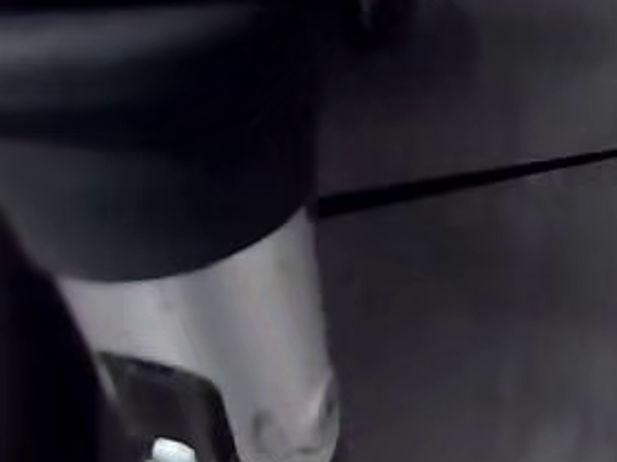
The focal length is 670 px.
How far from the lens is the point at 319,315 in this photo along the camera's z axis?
7.3cm

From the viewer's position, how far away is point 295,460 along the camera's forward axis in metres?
0.075

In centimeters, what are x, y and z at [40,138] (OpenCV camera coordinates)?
(-2.0, -0.7, 5.3)

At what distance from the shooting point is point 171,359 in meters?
0.064

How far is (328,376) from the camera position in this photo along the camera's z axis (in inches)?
3.02

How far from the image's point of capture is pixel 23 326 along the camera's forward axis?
9.7 centimetres

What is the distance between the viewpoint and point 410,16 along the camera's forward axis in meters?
0.164

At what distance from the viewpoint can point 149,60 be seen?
0.159 feet

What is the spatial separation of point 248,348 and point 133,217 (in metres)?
0.017

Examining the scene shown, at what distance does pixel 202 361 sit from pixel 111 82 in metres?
0.028

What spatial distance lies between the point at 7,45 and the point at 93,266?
0.020 m

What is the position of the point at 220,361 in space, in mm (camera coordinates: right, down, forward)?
(-8, 12, 65)

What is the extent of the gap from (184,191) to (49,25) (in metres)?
0.016

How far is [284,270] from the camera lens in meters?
0.065

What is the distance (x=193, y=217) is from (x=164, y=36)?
0.052 ft

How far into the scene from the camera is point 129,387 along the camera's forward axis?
67 millimetres

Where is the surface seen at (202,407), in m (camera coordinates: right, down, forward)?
(-0.010, 0.016, 0.067)
